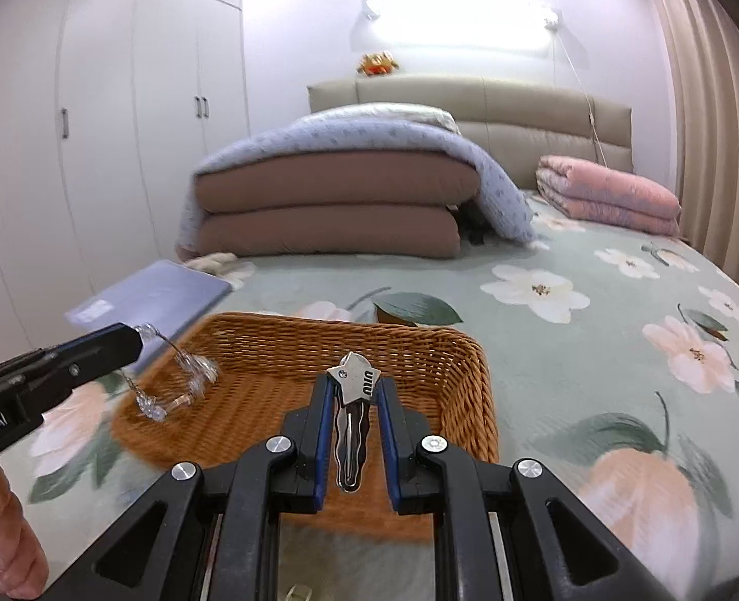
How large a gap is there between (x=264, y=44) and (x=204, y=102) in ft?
2.138

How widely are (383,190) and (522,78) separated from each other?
1.538 meters

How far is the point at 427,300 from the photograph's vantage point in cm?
46.7

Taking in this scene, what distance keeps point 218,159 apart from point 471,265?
0.588 meters

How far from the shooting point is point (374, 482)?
0.666 feet

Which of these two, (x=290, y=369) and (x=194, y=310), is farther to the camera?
(x=194, y=310)

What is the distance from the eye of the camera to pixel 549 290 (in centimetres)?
47.4

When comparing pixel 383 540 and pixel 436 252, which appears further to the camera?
pixel 436 252

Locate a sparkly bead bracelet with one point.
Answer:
(173, 378)

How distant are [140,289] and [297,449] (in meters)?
0.513

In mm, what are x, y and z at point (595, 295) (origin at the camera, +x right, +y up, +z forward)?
(404, 10, 454)

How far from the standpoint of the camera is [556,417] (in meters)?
0.248

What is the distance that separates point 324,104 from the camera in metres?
1.480

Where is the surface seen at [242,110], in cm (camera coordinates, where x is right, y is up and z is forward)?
(-81.8, 125.6, 166.5)

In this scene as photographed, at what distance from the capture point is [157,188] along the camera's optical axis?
1.140 meters

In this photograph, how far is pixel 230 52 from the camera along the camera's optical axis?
1.385 meters

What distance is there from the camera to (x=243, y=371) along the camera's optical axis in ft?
1.039

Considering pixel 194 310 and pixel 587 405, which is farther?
pixel 194 310
